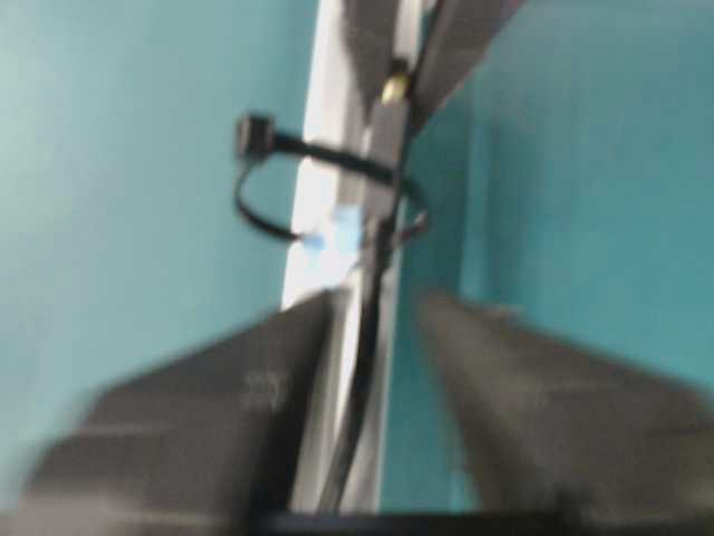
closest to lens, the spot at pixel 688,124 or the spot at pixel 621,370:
The spot at pixel 621,370.
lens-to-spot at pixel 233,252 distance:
22.0 centimeters.
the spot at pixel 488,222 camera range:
22.4 centimeters.
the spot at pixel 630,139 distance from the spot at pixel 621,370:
16.5 centimeters.
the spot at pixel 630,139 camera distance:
23.3 centimeters.
